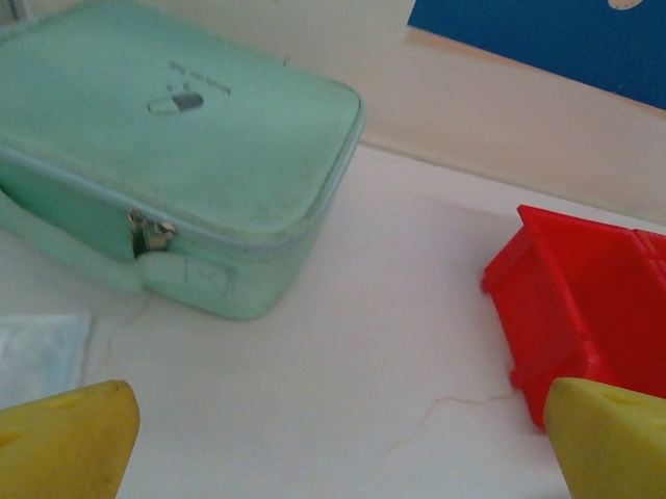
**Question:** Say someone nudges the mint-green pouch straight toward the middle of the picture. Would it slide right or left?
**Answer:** Right.

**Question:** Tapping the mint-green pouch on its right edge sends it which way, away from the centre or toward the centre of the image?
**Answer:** Away from the centre.

